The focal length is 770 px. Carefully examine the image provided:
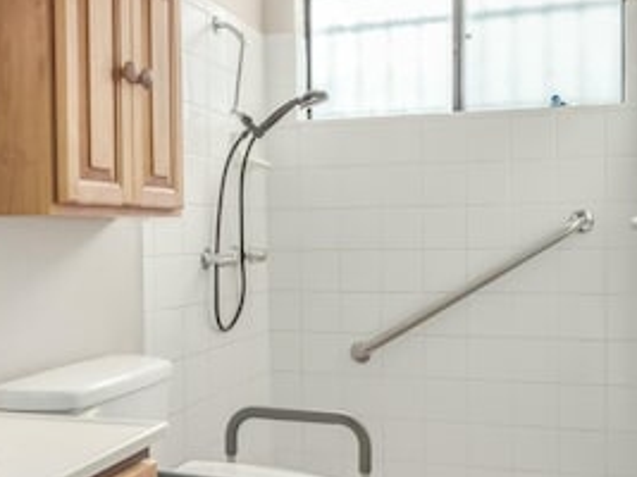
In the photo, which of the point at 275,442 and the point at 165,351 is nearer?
the point at 165,351

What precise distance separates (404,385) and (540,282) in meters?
0.62

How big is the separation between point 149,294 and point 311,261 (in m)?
0.91

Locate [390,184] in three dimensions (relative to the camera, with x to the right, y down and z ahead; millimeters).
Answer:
(265, -197, 2811)

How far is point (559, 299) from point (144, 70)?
5.39 ft

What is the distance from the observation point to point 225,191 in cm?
257

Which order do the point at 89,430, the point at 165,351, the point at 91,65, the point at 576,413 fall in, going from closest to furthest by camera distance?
the point at 89,430, the point at 91,65, the point at 165,351, the point at 576,413

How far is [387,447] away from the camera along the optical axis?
9.30ft

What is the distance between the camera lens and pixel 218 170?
2.52 metres

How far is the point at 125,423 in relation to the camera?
4.34ft

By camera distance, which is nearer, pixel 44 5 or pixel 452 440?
pixel 44 5

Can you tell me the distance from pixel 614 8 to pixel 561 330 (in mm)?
1164

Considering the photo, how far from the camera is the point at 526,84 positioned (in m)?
2.78

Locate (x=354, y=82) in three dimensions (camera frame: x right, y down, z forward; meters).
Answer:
(0.14, -0.60, 2.96)

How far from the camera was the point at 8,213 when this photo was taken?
1476 millimetres

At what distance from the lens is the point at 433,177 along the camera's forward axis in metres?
2.77

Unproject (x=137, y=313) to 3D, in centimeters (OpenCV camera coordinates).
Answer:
(-47, 20, 205)

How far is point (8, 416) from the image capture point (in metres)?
1.38

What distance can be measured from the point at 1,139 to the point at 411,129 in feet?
5.31

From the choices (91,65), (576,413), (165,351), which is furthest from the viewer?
(576,413)

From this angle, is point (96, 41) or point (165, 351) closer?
point (96, 41)

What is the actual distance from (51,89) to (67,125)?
0.08m

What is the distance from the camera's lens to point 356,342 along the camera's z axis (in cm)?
285
